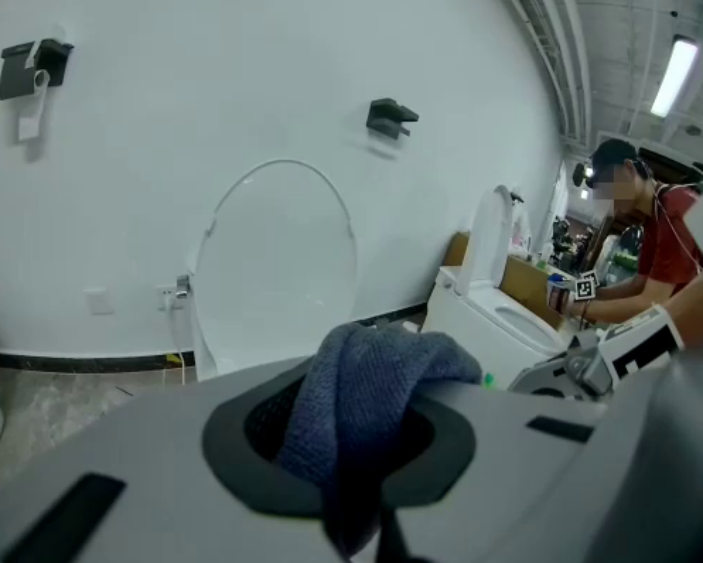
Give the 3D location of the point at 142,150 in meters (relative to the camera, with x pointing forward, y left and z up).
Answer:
(0.326, 0.523, 0.316)

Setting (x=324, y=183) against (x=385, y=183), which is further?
(x=385, y=183)

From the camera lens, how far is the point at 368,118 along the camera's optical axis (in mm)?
632

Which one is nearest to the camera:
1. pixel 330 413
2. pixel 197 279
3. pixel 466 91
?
pixel 330 413

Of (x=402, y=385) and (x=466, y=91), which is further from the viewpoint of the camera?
(x=466, y=91)

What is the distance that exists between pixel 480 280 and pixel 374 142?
34.29 inches

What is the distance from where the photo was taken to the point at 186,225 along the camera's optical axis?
1.610 feet

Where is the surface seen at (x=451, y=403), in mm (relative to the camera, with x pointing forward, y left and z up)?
(72, -37, -46)

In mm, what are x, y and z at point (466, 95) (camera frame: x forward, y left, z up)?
(823, -642, 963)

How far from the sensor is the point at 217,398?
0.066 metres

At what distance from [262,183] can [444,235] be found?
1.233 m

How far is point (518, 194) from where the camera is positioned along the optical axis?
1.782 meters

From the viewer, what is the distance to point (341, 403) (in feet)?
0.255

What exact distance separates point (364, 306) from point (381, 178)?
65.9 centimetres

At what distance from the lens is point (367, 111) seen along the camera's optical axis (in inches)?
24.22

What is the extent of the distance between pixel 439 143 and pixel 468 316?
0.831 meters

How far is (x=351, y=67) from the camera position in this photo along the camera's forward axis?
0.498 metres

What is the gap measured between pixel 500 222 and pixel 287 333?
1.186 meters

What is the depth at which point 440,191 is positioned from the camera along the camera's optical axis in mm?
1062

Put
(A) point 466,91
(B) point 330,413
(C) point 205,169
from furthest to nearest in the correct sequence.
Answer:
(A) point 466,91 → (C) point 205,169 → (B) point 330,413

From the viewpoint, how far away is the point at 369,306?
1.196 m

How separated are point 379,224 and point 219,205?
2.388ft

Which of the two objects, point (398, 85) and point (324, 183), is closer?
point (324, 183)
